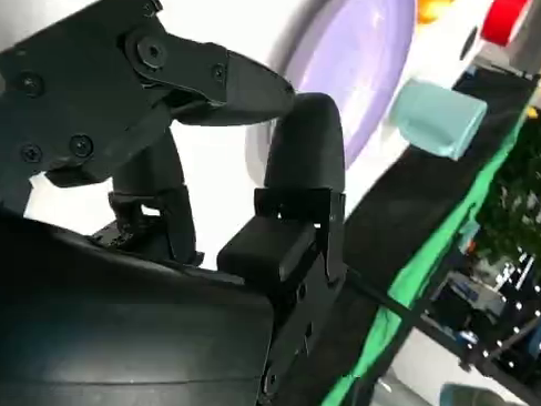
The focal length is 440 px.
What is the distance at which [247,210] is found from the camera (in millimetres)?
367

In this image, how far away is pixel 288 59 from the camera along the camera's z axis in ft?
0.982

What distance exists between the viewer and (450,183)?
985 mm

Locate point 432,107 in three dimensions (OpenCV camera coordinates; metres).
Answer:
(0.195, -0.116, 0.516)

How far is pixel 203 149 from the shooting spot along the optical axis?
0.274 metres

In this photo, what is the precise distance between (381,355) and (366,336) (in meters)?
0.313

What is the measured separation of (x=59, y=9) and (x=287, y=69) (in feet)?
0.500

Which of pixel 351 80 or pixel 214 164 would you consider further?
pixel 351 80

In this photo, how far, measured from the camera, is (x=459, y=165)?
99.9 cm

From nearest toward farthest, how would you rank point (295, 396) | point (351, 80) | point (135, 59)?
point (135, 59), point (351, 80), point (295, 396)

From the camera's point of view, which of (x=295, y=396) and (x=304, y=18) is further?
(x=295, y=396)

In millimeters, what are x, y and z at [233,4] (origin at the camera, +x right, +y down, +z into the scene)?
(-20, -105, 230)

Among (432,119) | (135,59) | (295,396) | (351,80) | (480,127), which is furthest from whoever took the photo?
(480,127)

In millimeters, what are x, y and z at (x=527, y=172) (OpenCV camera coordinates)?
(2305, -275, 3824)

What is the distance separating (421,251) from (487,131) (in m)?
0.341

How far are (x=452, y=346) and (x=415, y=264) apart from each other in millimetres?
190

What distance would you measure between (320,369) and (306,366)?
0.030 meters

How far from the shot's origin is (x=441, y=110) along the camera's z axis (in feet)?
1.678

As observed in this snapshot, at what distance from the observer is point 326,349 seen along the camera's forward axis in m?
0.898

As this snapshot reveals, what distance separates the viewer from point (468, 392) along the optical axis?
4.325 ft

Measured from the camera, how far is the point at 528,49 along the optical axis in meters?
1.904

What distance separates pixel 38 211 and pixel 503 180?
4.411 meters

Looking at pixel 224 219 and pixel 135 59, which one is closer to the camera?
pixel 135 59
